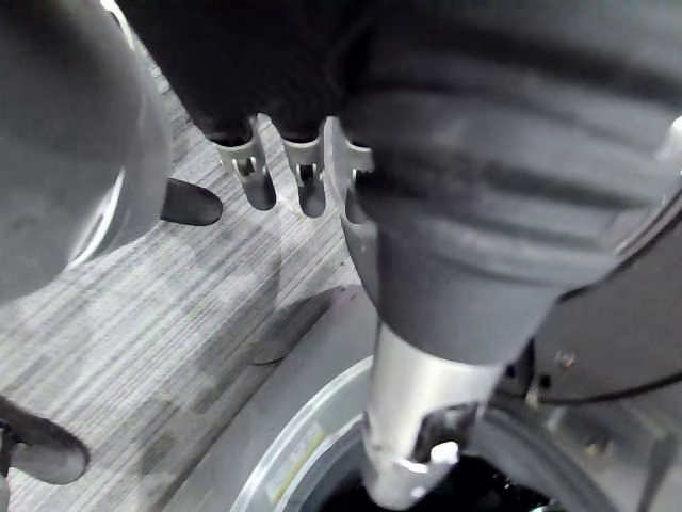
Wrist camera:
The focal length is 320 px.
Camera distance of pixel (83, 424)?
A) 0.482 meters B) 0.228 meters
A) 0.482 meters
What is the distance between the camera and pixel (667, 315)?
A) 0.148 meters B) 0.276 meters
A) 0.148 meters
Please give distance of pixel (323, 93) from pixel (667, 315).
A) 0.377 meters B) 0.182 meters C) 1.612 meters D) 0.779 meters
B) 0.182 meters
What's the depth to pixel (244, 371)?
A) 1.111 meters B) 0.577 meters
B) 0.577 meters
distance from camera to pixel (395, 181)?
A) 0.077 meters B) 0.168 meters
A) 0.077 meters
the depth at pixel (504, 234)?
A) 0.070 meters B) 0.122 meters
A) 0.070 meters
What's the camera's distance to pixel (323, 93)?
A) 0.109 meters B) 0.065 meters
B) 0.065 meters
